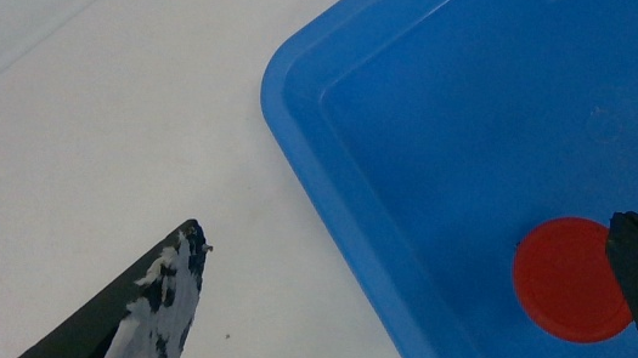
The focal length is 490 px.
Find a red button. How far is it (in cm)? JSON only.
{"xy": [568, 289], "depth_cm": 15.6}
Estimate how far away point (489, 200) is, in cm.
24.1
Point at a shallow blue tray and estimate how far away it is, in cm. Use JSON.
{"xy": [475, 100], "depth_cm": 25.9}
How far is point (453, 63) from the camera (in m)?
0.268
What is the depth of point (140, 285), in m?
0.077
